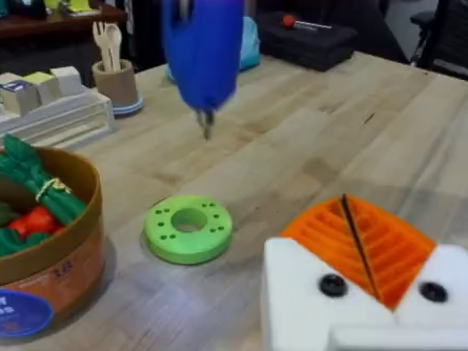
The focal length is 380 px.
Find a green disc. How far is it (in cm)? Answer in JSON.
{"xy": [189, 222], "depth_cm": 40.8}
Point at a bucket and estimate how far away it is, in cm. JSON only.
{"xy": [14, 293], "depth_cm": 25.5}
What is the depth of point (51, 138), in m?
0.499
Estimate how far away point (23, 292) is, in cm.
25.9
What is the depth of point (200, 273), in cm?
36.2
